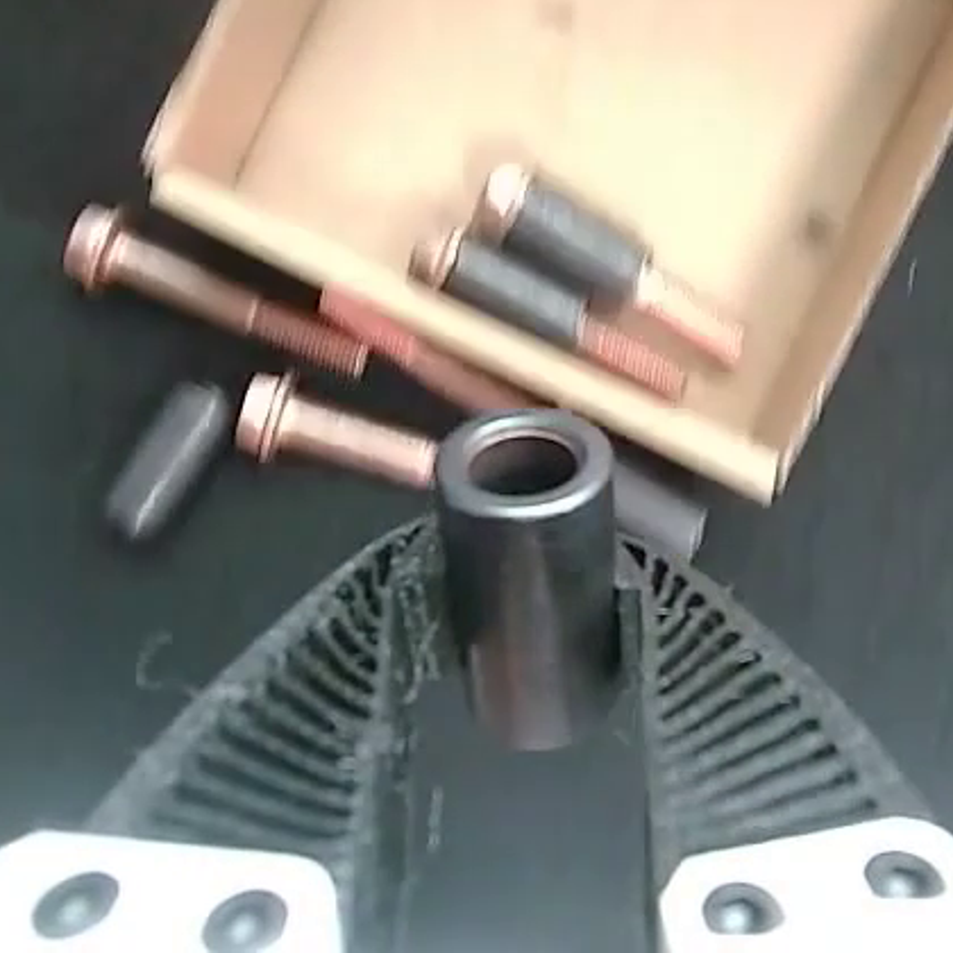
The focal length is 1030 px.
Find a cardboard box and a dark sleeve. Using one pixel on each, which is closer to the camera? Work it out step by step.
Cardboard box: at (879, 205), depth ~ 26.8 cm
Dark sleeve: at (529, 616), depth ~ 11.2 cm
Depths: 11.2 < 26.8
Closer: dark sleeve
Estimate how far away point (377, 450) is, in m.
0.265
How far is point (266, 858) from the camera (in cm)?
7.7
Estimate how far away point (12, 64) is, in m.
0.268
